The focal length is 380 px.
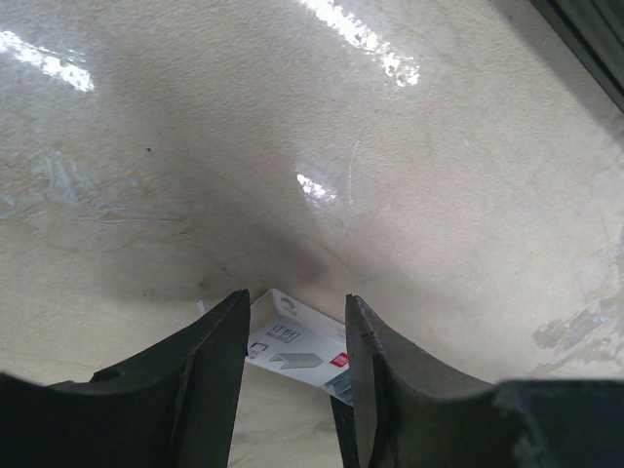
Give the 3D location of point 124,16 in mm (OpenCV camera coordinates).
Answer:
(-49, -55, 94)

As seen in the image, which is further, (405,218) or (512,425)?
(405,218)

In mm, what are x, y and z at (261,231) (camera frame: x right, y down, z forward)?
(-21, -2, 142)

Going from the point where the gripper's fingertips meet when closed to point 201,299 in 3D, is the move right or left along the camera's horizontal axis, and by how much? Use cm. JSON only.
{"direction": "left", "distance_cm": 3.8}

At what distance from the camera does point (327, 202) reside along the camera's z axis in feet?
0.470

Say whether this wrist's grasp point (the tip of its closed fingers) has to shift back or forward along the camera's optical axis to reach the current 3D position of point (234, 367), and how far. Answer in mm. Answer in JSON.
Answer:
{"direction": "back", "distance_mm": 36}

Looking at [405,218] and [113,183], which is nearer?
[113,183]

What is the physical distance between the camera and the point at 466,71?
130 mm

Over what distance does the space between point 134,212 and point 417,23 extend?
108mm

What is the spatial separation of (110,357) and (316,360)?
0.280ft

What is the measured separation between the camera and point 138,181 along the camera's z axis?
11.8 cm

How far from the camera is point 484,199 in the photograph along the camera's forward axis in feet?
0.548

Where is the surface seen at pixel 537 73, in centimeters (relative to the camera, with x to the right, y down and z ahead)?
(8.1, -6.1, 13.9)

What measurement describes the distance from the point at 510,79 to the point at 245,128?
3.84 inches

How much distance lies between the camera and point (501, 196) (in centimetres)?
16.9

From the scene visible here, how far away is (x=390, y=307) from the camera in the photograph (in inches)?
7.45

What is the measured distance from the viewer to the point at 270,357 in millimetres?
158

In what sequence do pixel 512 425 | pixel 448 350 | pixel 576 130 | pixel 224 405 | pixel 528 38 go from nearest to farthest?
pixel 512 425 < pixel 224 405 < pixel 528 38 < pixel 576 130 < pixel 448 350

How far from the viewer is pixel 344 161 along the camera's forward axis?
136mm

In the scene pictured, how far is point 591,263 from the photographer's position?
0.732 ft

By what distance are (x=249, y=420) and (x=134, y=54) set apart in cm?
18.5

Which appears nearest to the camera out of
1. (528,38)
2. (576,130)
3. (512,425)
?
(512,425)

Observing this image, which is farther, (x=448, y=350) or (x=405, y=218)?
(x=448, y=350)

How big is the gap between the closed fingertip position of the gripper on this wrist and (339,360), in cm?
4.3

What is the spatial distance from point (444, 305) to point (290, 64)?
0.479ft

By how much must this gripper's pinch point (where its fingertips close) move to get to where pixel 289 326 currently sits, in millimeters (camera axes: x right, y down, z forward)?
(-4, 11, 4)
